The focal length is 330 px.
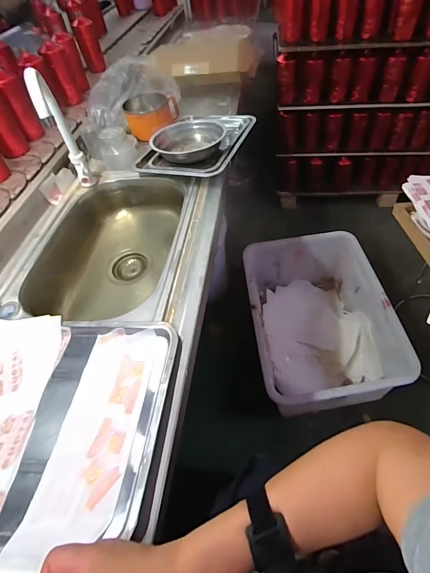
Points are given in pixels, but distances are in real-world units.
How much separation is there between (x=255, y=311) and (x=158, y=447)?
0.636m

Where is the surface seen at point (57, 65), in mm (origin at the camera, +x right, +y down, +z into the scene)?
(-528, -754, 1048)

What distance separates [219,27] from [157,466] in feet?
6.382

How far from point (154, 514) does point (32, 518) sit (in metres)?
0.143

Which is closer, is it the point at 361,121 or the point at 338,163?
the point at 361,121

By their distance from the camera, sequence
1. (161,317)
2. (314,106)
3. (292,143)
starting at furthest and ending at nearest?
(292,143) → (314,106) → (161,317)

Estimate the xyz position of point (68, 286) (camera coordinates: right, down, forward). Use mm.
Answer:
(-323, -12, 787)

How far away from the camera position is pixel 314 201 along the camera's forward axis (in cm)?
163.8

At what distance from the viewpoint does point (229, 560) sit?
0.347 metres

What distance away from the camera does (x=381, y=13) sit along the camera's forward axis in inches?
37.88

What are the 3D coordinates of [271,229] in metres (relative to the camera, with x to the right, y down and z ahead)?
(0.314, -0.324, 1.713)

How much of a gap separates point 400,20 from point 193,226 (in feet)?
3.556

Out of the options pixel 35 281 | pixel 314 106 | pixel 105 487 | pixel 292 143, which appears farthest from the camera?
pixel 292 143

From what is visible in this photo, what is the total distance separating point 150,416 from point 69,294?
1.320 feet

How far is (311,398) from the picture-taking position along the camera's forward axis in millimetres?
931

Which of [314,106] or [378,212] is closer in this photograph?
[314,106]

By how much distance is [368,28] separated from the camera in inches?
39.28

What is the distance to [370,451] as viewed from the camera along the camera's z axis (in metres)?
0.334

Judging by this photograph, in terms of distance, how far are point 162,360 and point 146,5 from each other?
2392 mm

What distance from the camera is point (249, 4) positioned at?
1.710 m

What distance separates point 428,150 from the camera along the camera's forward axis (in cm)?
134.6

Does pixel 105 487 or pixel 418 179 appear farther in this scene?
pixel 418 179

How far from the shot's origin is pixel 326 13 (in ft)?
3.268
